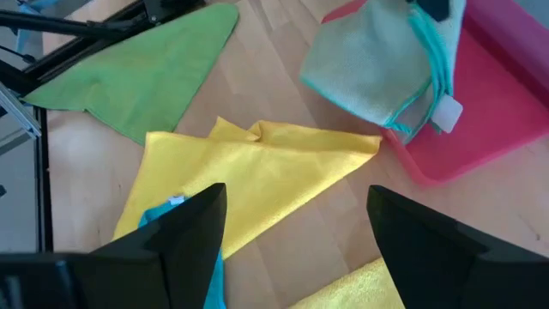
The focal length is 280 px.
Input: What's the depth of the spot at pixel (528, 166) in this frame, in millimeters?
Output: The spot at pixel (528, 166) sits about 309 millimeters away.
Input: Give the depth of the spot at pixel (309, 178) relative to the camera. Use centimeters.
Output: Around 36.5 centimeters.
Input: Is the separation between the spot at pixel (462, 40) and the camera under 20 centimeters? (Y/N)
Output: N.
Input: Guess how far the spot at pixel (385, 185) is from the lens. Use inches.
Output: 13.6 inches, roughly.
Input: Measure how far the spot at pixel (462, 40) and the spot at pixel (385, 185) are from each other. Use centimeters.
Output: Around 22.6 centimeters.
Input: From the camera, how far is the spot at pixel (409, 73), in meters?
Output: Its depth is about 0.287 meters.
